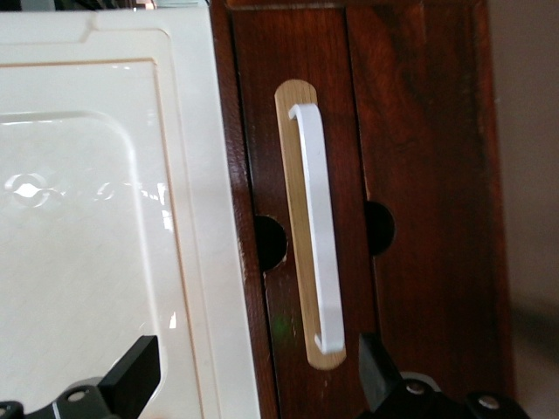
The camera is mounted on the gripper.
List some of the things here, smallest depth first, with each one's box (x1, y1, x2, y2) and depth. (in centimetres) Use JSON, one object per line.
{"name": "white drawer handle", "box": [289, 104, 344, 354], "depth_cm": 21.9}
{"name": "white plastic tray", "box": [0, 7, 259, 419], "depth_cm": 22.4}
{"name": "dark brown wooden cabinet", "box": [212, 0, 513, 419], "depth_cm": 24.1}

